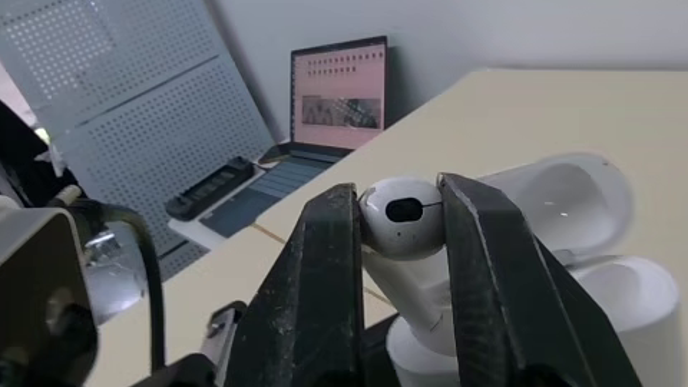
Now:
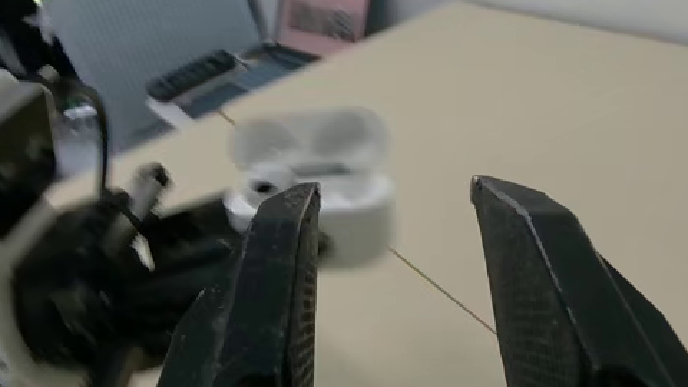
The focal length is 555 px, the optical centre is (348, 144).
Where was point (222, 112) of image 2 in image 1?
[258, 225]
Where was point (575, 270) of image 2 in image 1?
on the gripper
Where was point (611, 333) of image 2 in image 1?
on the gripper
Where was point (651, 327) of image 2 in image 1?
on the gripper
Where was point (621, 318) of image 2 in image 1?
on the gripper
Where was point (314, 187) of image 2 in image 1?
on the gripper
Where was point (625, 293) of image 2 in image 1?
on the gripper
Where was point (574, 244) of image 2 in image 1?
on the gripper
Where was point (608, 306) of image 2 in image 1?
on the gripper
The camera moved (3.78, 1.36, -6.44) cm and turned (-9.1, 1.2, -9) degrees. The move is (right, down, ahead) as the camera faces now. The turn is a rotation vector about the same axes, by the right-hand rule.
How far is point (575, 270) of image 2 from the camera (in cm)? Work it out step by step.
Same point in image 1: it moves with the camera, so can't triangulate
Depth by eye ~ 6.8 cm
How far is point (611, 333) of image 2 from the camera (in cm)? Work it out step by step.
Same point in image 1: it moves with the camera, so can't triangulate
Depth by eye ~ 6.1 cm
